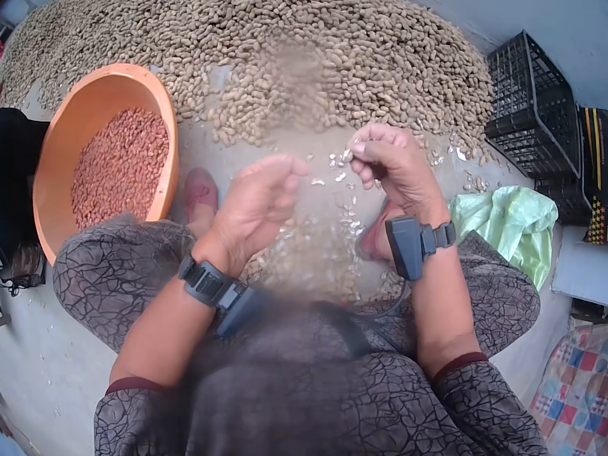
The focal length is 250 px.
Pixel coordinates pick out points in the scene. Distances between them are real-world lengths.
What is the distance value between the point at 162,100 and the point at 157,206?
0.687ft

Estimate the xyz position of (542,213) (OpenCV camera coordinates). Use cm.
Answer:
(58.6, -4.3, 41.1)

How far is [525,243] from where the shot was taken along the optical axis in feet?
1.673

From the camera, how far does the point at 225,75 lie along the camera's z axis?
577 mm

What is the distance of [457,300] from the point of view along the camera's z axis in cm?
25.7

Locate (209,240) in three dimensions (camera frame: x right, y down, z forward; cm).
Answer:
(-8.6, 1.1, 21.9)

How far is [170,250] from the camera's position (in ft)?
1.049

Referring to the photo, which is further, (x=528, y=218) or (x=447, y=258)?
(x=528, y=218)

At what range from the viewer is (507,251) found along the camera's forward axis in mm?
399

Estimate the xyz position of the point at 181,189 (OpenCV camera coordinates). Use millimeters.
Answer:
(-302, -96, 567)

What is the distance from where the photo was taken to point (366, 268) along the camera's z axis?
0.638 meters

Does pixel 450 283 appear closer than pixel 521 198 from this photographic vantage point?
Yes

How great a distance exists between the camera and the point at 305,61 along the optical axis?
0.549 meters

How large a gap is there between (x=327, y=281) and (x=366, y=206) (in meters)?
0.214

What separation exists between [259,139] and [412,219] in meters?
0.464

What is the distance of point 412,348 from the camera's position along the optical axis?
0.325 m

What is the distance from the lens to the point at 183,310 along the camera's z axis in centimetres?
20.2

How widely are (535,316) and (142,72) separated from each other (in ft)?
2.875

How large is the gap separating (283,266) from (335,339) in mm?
319

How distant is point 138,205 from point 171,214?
0.300 ft
